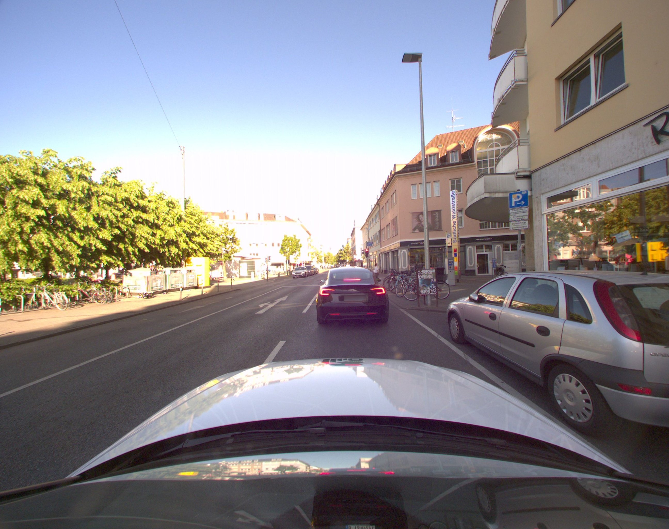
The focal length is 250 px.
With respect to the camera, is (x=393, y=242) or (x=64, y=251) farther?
(x=393, y=242)

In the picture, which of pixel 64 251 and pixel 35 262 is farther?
pixel 64 251

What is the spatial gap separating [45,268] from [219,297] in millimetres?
7252

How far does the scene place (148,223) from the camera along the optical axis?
620 inches

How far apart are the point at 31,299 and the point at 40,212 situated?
11.9 ft

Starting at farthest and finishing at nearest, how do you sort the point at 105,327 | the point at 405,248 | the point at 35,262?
the point at 405,248 > the point at 35,262 > the point at 105,327

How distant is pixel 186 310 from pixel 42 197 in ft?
24.3

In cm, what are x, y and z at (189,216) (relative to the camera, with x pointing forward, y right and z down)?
(1966, -1173, -357)

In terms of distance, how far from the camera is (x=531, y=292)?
9.71ft

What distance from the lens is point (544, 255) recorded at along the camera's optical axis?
8165mm

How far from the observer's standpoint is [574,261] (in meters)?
8.19

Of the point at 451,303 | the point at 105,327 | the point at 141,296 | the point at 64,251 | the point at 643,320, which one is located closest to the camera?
the point at 643,320

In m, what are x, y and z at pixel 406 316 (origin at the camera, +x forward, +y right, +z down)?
(7.26, 1.95, 1.51)

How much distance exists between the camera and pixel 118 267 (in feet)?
46.8

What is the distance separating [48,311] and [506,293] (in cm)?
1549

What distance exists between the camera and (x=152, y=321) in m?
7.99

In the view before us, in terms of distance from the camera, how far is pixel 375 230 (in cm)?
4491

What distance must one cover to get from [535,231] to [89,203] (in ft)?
62.4

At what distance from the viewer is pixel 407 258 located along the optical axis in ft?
88.7

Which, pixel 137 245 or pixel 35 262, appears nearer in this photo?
pixel 35 262

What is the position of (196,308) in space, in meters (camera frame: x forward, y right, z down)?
(10.40, -5.94, 1.86)

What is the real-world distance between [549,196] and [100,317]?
15.7 metres

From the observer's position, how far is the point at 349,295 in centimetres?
582
